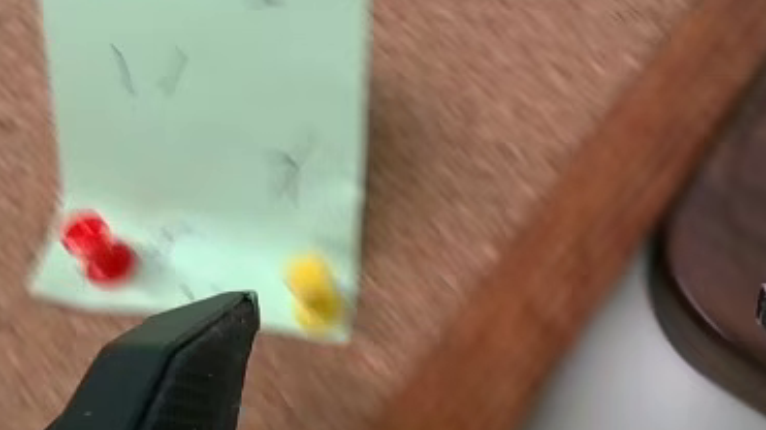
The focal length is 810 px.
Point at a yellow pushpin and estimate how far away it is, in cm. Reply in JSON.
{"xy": [318, 302], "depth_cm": 12.5}
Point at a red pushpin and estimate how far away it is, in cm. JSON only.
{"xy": [106, 261], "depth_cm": 12.5}
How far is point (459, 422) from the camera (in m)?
0.120
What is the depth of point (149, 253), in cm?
13.2
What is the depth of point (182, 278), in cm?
13.0
